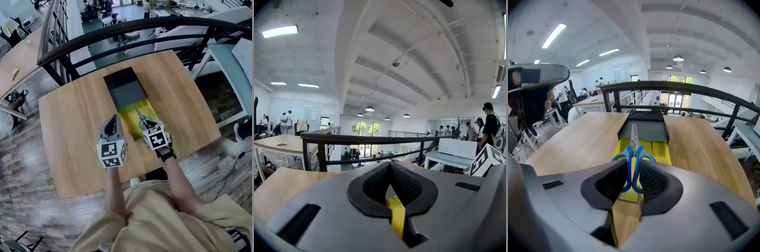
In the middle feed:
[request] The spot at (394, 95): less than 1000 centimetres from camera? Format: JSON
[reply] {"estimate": true}
